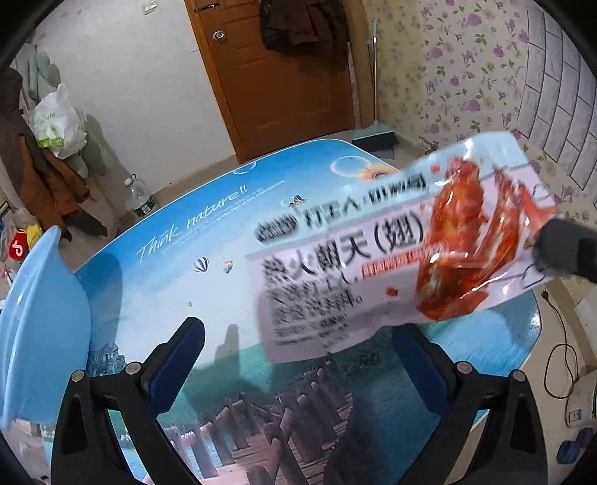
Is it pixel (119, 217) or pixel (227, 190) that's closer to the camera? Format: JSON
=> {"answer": "pixel (227, 190)"}
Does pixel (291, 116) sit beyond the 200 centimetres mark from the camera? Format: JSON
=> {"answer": false}
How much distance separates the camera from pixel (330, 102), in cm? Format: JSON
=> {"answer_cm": 136}
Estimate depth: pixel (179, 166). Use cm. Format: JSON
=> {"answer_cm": 133}
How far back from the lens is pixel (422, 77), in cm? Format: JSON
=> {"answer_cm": 80}
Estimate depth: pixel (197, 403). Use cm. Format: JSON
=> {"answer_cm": 12}
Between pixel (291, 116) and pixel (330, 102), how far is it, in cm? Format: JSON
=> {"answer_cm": 31}
